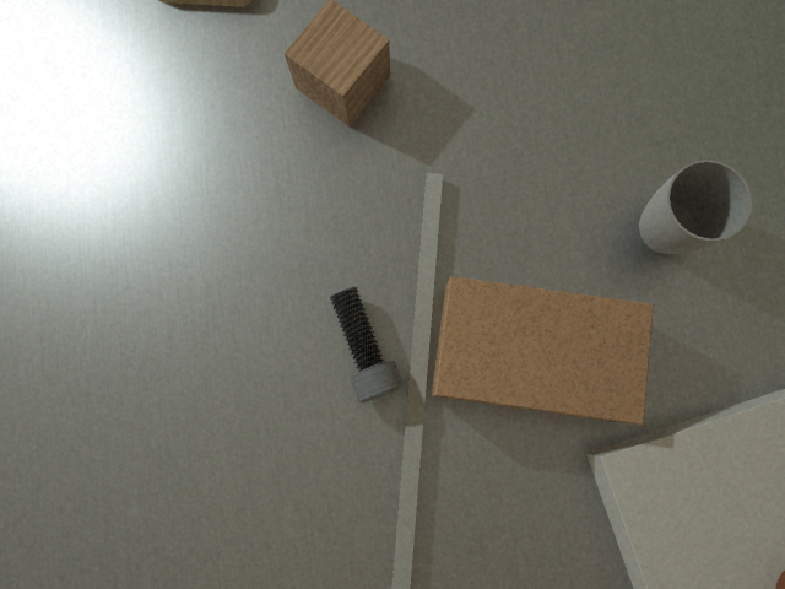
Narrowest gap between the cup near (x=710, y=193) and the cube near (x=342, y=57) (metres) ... 0.196m
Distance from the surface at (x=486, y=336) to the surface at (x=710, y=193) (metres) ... 0.176m
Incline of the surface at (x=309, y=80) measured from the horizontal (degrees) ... 89 degrees
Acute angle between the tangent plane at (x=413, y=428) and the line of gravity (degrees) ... 90 degrees
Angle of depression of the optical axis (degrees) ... 81 degrees
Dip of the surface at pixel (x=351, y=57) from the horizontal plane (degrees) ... 0 degrees
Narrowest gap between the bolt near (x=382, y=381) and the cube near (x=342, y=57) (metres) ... 0.118m
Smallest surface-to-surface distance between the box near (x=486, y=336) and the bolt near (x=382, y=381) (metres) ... 0.019m
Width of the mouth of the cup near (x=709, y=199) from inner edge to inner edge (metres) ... 0.047m
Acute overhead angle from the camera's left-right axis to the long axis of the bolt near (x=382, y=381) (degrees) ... 69 degrees
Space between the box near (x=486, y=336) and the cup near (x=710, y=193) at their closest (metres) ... 0.042m
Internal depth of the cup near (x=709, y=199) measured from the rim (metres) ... 0.062m
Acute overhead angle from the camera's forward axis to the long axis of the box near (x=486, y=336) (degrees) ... 77 degrees
